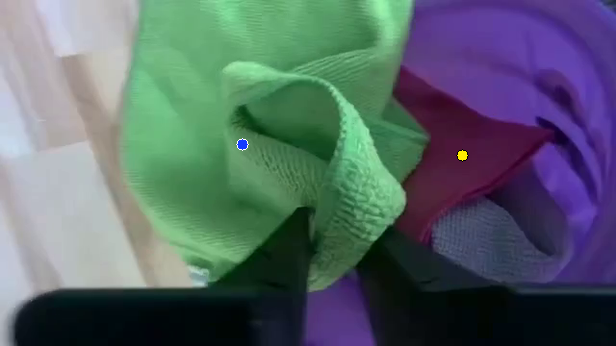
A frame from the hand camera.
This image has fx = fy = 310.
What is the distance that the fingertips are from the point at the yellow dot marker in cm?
8 centimetres, roughly.
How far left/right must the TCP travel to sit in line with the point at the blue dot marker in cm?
Roughly 4 centimetres to the left for the point at the blue dot marker.
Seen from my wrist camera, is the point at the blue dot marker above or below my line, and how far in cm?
A correction of 2 centimetres up.
